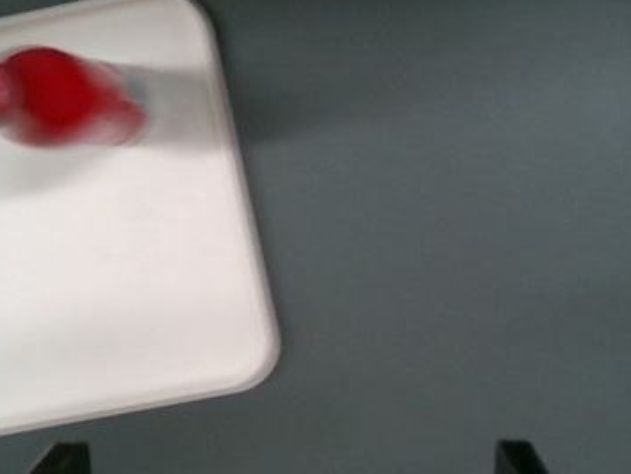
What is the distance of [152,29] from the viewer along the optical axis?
1.354 ft

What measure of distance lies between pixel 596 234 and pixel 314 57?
205mm

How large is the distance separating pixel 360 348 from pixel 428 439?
0.07 metres

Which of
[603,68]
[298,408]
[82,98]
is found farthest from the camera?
[298,408]

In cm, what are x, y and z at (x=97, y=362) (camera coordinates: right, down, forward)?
(-13.9, 8.0, 44.1)

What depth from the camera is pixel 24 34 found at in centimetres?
41.6

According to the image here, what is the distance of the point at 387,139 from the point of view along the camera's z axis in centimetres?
41.8

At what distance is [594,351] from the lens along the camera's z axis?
43.4 centimetres

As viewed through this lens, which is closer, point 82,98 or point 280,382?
point 82,98

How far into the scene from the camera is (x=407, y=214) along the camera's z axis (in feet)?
1.39

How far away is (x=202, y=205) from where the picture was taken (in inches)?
16.80

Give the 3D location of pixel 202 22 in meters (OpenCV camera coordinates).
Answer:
(-0.068, -0.129, 0.409)

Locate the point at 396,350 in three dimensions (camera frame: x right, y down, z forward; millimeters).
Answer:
(51, 71, 437)

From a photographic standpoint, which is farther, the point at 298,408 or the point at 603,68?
the point at 298,408

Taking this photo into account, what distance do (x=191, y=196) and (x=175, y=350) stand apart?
0.322ft

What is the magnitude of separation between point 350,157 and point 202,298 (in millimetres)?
128

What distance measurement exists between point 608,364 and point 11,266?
38.3 centimetres

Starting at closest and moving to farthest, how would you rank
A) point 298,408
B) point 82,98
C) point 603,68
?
point 82,98 < point 603,68 < point 298,408

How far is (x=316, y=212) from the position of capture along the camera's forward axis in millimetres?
426

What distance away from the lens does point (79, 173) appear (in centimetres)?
42.5

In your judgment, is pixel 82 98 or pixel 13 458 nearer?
pixel 82 98

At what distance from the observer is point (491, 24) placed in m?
0.41

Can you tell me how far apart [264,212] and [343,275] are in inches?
2.46
